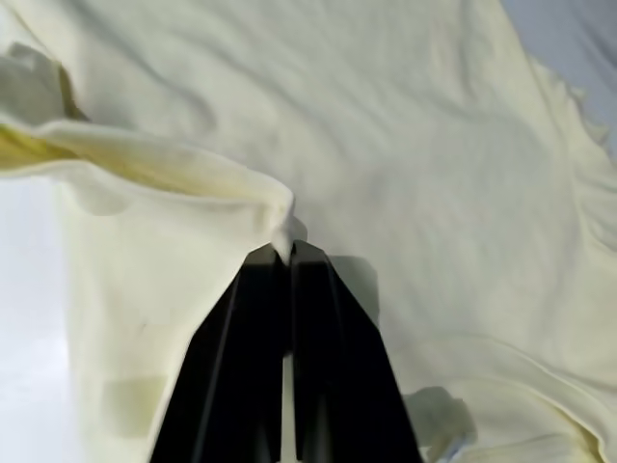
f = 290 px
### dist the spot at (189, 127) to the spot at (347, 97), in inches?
3.7 in

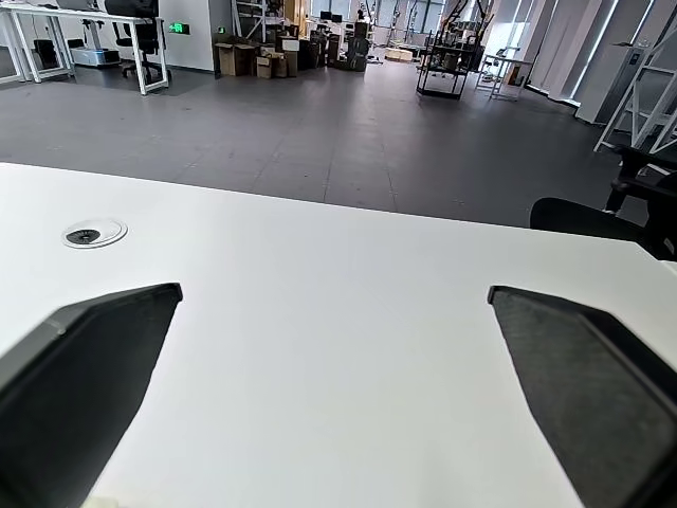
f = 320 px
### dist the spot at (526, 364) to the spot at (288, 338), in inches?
8.1 in

